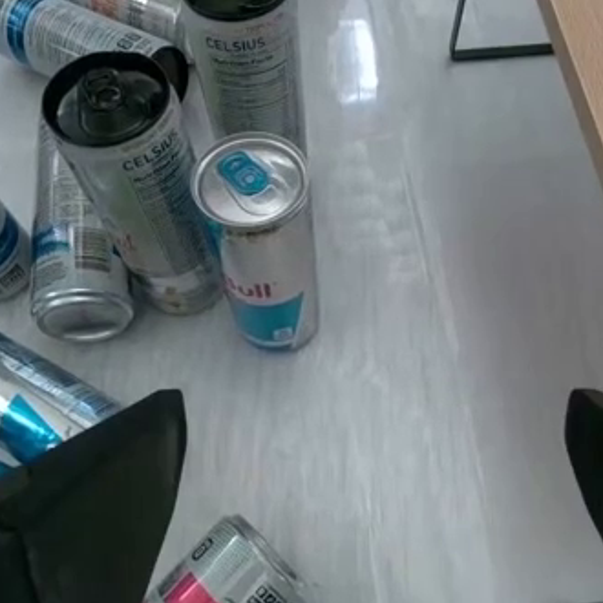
On the horizontal interval spanning the centers of the red-marked can @ (225, 602) and the black-topped aluminium can @ (112, 114), which end, right or left, is the black-topped aluminium can @ (112, 114) at?
A) right
B) left
=> B
If this photo were flipped top-to-bottom, on which side would the black-topped aluminium can @ (112, 114) appear, left or right?
A) right
B) left
=> B
